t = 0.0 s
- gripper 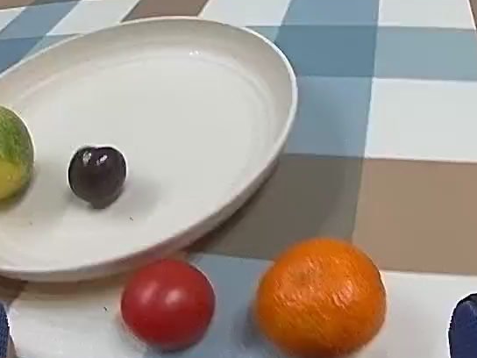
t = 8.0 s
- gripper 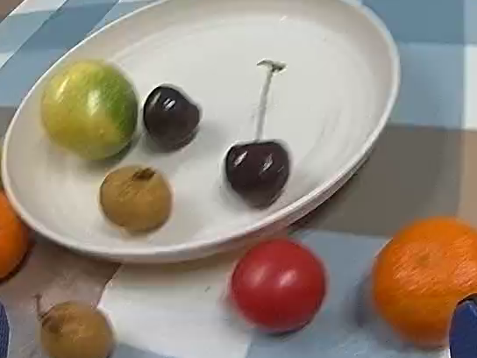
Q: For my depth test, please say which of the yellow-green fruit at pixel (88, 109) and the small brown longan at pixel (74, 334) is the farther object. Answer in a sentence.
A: I think the yellow-green fruit.
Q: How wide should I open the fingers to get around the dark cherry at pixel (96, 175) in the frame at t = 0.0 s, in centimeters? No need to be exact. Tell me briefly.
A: Around 3 centimeters across.
